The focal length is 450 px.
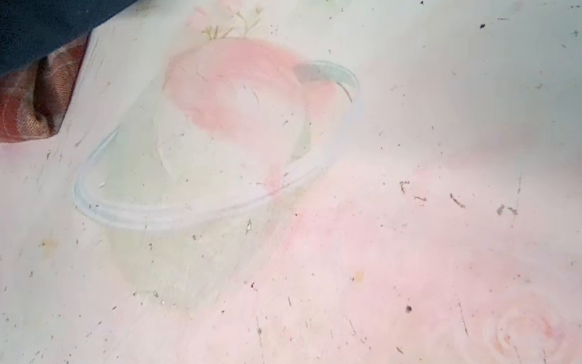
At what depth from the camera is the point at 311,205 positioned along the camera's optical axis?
287mm

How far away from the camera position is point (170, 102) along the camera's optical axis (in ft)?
1.220

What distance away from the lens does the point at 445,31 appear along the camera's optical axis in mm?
265

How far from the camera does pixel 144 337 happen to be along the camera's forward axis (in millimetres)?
332

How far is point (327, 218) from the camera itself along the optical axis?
0.279 metres

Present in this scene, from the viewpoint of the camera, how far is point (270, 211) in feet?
0.987

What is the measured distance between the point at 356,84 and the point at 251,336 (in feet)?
0.536

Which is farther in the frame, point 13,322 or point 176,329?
point 13,322

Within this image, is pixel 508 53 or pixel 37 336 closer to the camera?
pixel 508 53

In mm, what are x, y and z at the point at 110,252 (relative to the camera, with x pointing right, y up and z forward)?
(-142, -51, 368)

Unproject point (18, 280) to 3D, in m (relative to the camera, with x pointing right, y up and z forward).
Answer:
(-0.244, -0.081, 0.421)

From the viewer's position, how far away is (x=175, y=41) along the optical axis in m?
0.386

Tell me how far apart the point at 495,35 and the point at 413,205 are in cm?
10.3

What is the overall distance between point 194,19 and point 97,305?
23.0 cm

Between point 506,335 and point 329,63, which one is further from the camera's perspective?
point 329,63

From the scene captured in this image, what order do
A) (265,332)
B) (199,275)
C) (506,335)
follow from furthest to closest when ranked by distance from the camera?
(199,275) > (265,332) > (506,335)

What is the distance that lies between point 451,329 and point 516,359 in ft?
0.103

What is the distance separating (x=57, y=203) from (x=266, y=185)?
0.224m

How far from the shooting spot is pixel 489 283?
226 millimetres

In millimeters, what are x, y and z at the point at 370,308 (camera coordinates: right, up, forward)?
(45, -65, 254)

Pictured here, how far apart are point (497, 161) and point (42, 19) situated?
365 mm

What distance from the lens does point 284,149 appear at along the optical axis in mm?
306

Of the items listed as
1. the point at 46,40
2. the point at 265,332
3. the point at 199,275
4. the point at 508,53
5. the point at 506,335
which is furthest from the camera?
the point at 46,40
